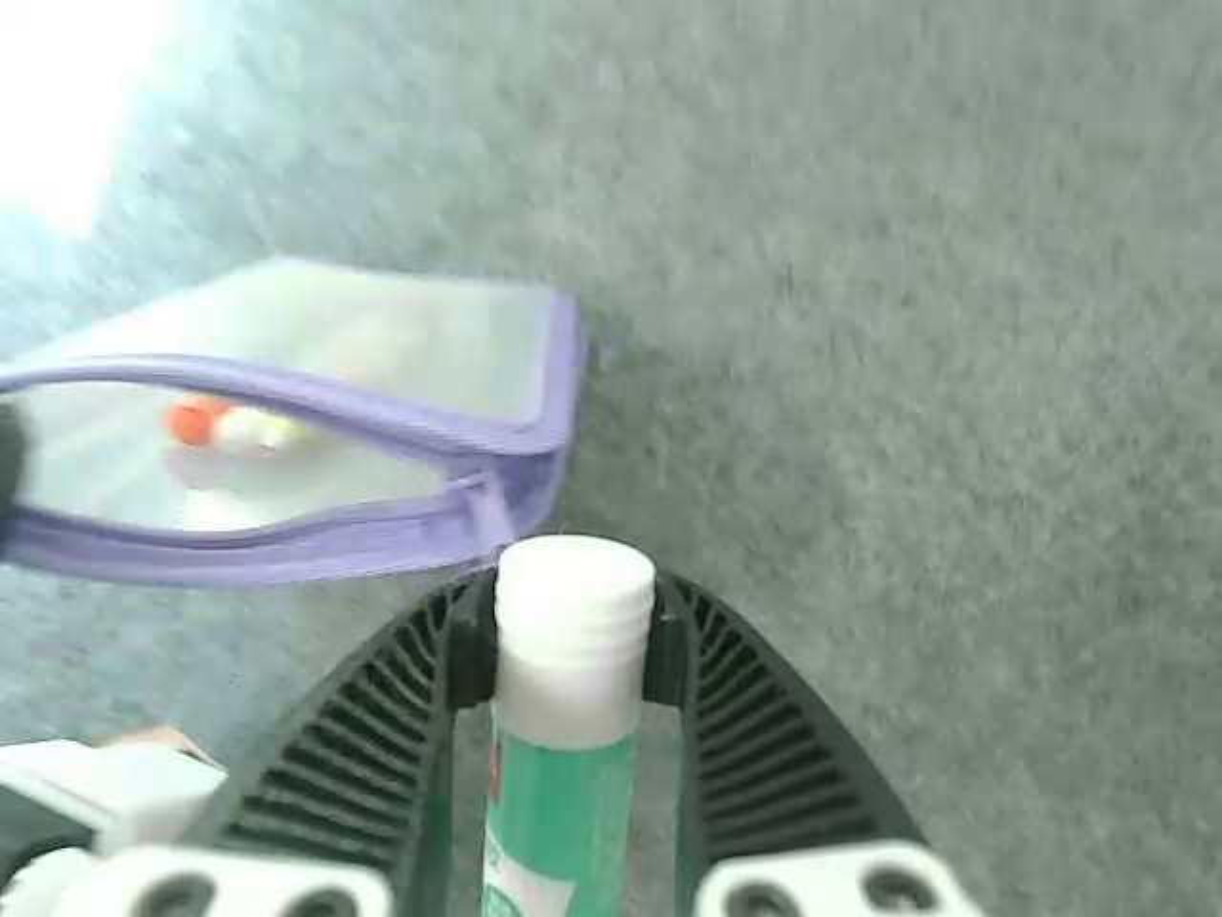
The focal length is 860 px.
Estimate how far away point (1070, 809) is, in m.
0.302
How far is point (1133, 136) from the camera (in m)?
0.353
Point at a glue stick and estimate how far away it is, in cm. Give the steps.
Location: (575, 597)
Endpoints: (496, 724), (633, 730)
Apparent size = sqrt((633 - 496)^2 + (730 - 724)^2) = 137 px
Actual size ≈ 2.0 cm
Distance from the camera = focal length * actual size / apparent size = 860 * 2.0 / 137 = 12.6 cm
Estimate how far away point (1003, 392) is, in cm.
33.6
